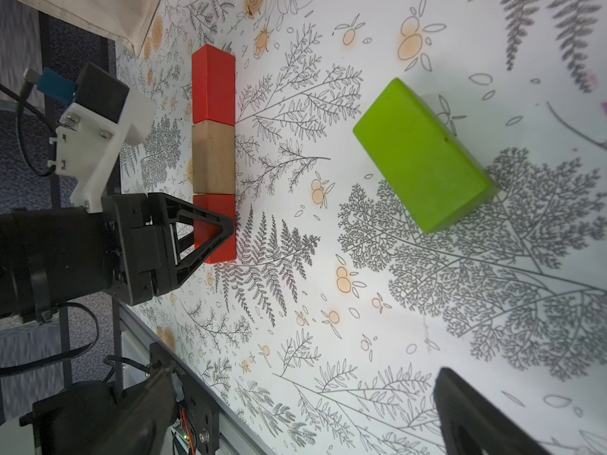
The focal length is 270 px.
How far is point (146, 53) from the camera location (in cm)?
40.0

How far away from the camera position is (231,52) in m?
0.257

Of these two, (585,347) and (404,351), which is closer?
(585,347)

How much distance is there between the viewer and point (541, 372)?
11.6 cm

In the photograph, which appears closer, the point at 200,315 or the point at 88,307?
the point at 200,315

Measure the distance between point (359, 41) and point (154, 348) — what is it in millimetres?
462

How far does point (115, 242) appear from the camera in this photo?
0.579 ft

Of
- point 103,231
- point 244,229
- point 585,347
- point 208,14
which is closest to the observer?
point 585,347

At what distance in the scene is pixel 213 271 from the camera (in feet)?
0.975

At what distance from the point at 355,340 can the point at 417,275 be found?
0.199 ft

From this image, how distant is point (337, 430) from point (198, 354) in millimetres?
210

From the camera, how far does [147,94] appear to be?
1.330 ft

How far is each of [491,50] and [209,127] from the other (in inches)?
8.00

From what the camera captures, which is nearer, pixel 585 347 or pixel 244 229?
pixel 585 347

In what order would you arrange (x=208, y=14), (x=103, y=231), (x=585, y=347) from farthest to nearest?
(x=208, y=14) > (x=103, y=231) > (x=585, y=347)

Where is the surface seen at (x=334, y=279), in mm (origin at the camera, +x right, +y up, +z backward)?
(22, -34, -187)

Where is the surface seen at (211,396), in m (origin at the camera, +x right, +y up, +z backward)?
(-0.108, -0.185, -0.314)

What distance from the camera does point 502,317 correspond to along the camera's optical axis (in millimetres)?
124

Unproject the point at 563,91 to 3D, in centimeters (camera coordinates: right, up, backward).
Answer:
(10.2, 5.0, -10.8)

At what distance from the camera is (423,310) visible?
0.485ft

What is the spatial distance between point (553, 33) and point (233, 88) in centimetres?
22.4

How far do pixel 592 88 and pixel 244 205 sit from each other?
0.226 metres

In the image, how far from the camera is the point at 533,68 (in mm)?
114
